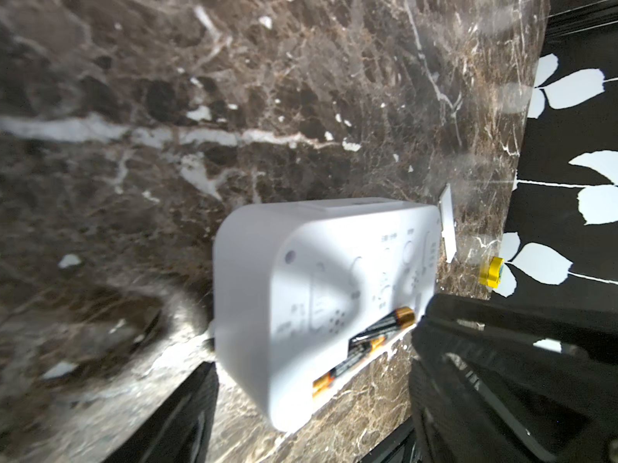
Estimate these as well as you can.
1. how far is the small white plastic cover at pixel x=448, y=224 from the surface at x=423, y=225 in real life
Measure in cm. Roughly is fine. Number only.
19
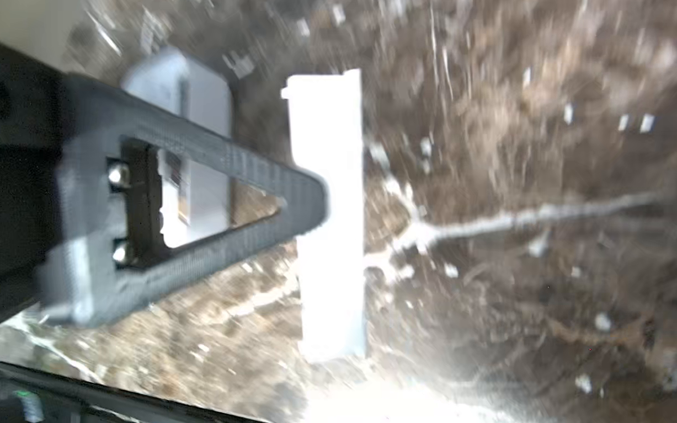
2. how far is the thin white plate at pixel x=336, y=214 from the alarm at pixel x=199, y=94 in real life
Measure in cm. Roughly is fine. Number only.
18
